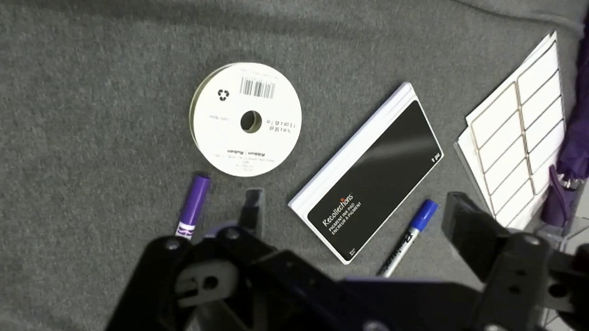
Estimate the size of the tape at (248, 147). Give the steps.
True size ≈ 10.1 cm
Edges: (245, 62), (245, 176)
Size in pixels = 176 - 62 = 114 px
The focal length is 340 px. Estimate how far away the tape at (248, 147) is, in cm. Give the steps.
Depth = focal length · true size / size in pixels = 340 · 10.1 / 114 = 30.1 cm
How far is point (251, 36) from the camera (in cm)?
30.0
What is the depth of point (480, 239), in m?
0.131
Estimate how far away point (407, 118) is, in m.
0.397
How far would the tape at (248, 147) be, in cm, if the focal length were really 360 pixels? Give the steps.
Depth = focal length · true size / size in pixels = 360 · 10.1 / 114 = 31.9 cm
